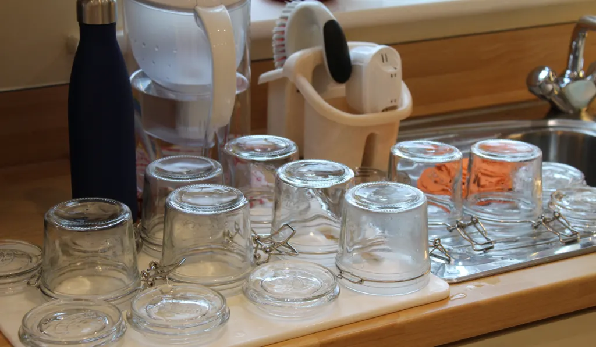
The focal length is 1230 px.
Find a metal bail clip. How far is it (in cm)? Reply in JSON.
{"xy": [273, 245], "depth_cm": 131.5}
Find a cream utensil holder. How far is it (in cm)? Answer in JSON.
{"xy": [328, 115], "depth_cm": 147.6}
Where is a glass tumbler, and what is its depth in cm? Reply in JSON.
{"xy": [384, 239], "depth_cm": 127.6}
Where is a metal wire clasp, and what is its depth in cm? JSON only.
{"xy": [468, 238], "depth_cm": 137.4}
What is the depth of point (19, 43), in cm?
150.1
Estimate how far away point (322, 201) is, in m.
1.323
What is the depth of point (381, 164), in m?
1.540
